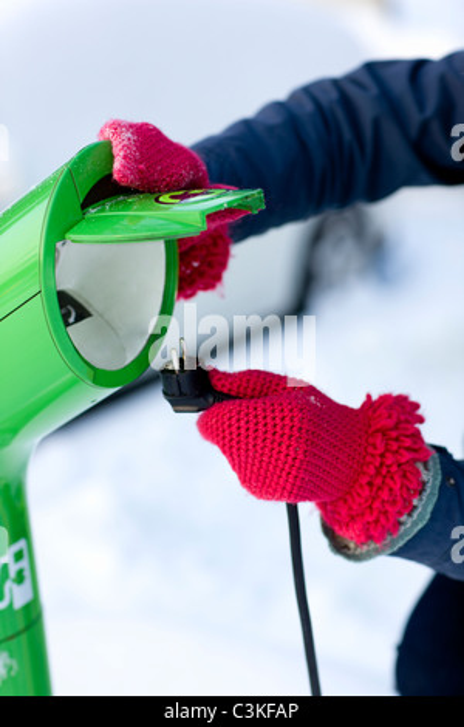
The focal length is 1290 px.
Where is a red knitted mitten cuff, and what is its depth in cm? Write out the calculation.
Position in the image: (382, 474)
Edge pixels: (358, 543), (407, 398)
Size in the image = sqrt((407 - 358)^2 + (543 - 398)^2) = 153 px
Real size: about 14.7 cm
Depth = focal length * real size / size in the image = 1290 * 14.7 / 153 = 123.9 cm
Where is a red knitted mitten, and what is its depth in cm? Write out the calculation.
Position in the image: (322, 450)
Edge pixels: (214, 407), (418, 491)
Size in the image = sqrt((418 - 214)^2 + (491 - 407)^2) = 221 px
Real size: about 20.7 cm
Depth = focal length * real size / size in the image = 1290 * 20.7 / 221 = 120.8 cm
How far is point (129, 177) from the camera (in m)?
1.183
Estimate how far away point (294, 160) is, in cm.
161.9
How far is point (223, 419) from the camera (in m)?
1.179
